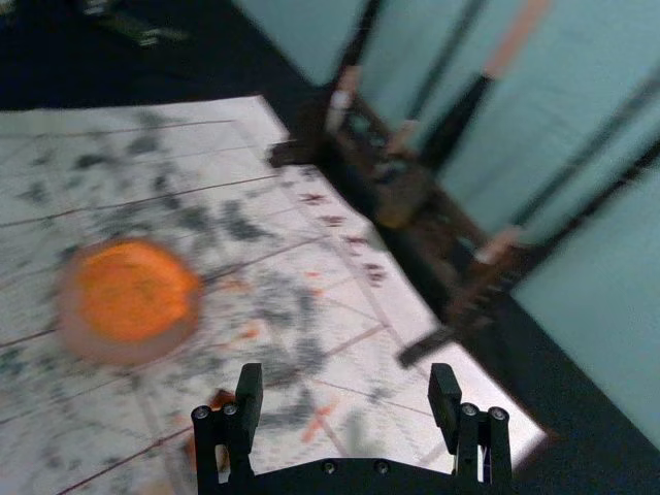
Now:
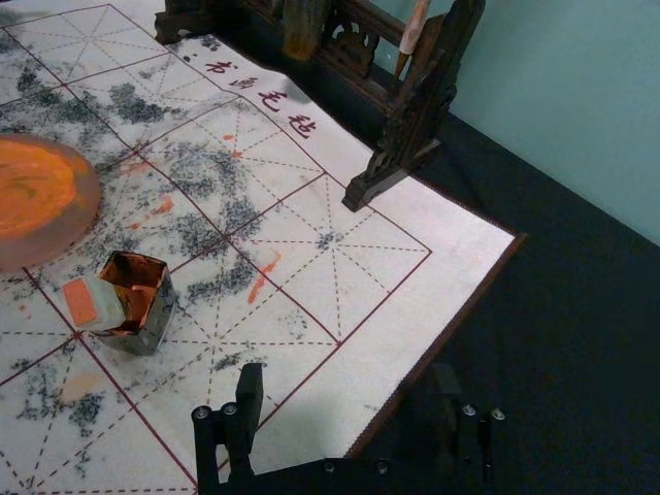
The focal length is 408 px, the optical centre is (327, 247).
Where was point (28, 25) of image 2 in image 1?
[167, 130]
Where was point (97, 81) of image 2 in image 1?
[212, 194]
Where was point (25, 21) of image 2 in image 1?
[165, 125]
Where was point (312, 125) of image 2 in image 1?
[385, 275]
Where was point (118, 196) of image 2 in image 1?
[212, 311]
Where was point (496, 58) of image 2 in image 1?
[552, 258]
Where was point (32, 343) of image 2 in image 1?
[123, 442]
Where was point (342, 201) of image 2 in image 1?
[397, 359]
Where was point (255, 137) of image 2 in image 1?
[334, 279]
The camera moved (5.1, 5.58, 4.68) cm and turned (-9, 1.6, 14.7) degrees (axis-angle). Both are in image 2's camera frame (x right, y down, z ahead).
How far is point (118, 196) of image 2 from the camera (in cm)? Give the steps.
Match in image 1: (212, 311)
Lens distortion: small
With the camera's turn undone = (212, 311) rotated by (9, -1.6, -14.7) degrees = (214, 275)
Shift in x = 214 - 118 = 96 px
Pixels from centre = 214 - 327 = -113 px
Depth = (focal length * move right - pixels from centre * move ahead) / shift = (408 * 5.1 - (-113) * 4.68) / 96 = (2080.8 - (-528.84)) / 96 = 2609.64 / 96 = 27.2 cm
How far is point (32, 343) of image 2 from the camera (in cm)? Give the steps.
Match in image 1: (123, 442)
Lens distortion: small
With the camera's turn undone = (123, 442) rotated by (9, -1.6, -14.7) degrees = (169, 414)
Shift in x = 169 - 32 = 137 px
Pixels from centre = 169 - 327 = -158 px
Depth = (focal length * move right - pixels from centre * move ahead) / shift = (408 * 5.1 - (-158) * 4.68) / 137 = (2080.8 - (-739.44)) / 137 = 2820.24 / 137 = 20.6 cm
